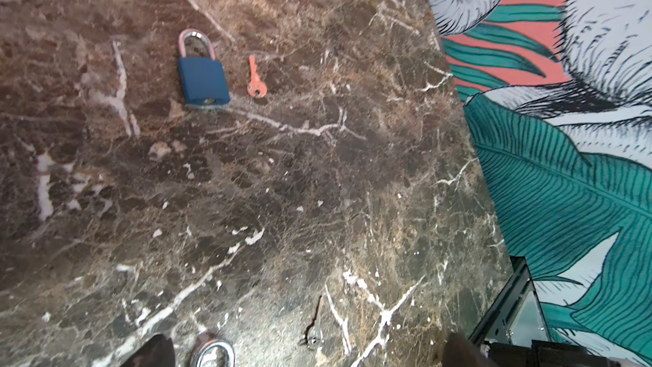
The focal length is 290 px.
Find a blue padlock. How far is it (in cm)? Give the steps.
Pixel: (200, 71)
Edge pixels: (191, 29), (209, 105)
Apparent size = √((209 − 191)² + (105 − 29)²) = 78 px
Actual size ≈ 6.7 cm
Depth = focal length × actual size ÷ apparent size = 290 × 6.7 ÷ 78 = 24.9 cm
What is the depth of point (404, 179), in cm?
42.5
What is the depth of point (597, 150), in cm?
53.0
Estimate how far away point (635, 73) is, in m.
0.48
